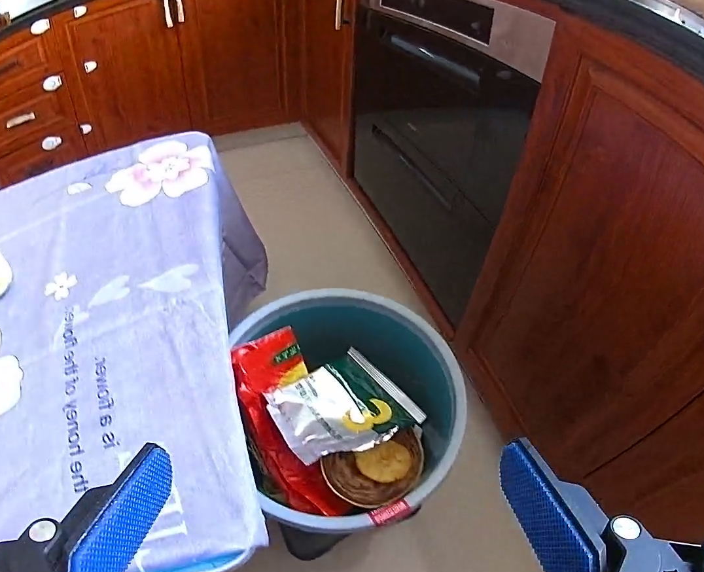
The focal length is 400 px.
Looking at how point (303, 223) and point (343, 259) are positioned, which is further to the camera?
point (303, 223)

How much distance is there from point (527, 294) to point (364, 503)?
38.1 cm

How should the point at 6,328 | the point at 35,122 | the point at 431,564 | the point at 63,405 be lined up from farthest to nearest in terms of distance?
the point at 35,122 → the point at 431,564 → the point at 6,328 → the point at 63,405

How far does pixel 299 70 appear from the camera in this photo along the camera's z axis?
1318 mm

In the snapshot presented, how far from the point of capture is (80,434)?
0.238m

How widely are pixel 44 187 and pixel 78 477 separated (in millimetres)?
484

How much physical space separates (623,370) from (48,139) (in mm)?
1695

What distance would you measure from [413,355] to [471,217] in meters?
0.336

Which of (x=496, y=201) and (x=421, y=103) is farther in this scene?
(x=421, y=103)

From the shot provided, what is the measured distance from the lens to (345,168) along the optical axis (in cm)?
114.8

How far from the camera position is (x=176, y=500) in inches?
8.52

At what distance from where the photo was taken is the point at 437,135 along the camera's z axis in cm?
67.9

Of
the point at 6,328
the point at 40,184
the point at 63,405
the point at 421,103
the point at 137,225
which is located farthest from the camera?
the point at 421,103

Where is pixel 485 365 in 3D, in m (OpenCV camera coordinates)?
(0.252, 0.144, 0.715)

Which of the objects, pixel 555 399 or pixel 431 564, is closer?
pixel 555 399

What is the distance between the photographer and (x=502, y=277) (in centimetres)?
60.4

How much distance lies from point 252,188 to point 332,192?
26.6 cm

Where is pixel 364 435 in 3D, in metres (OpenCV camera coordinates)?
(0.011, 0.133, 0.341)

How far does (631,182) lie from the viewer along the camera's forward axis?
335 millimetres

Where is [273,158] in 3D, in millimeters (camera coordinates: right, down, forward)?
(-281, -473, 1411)

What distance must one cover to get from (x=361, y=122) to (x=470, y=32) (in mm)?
510

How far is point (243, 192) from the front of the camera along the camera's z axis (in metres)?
1.261

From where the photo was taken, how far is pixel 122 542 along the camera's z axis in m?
0.067
